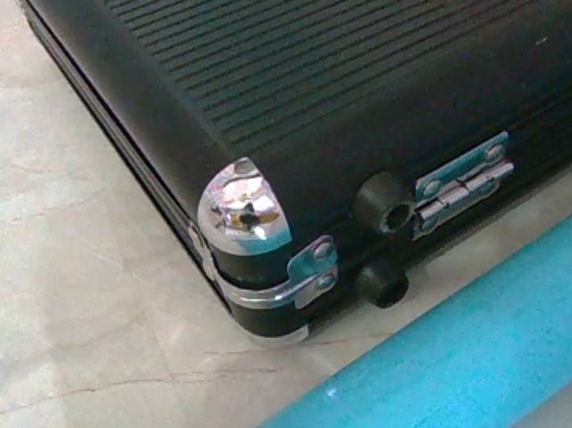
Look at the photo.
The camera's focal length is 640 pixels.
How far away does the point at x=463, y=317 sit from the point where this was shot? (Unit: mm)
144 mm.
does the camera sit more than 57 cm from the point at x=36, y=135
No.
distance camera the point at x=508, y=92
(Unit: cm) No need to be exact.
16 cm.
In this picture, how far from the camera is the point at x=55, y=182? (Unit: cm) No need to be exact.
24 cm.
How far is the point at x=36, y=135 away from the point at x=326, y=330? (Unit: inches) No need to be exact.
6 in.
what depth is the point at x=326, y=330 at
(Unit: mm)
184 mm.
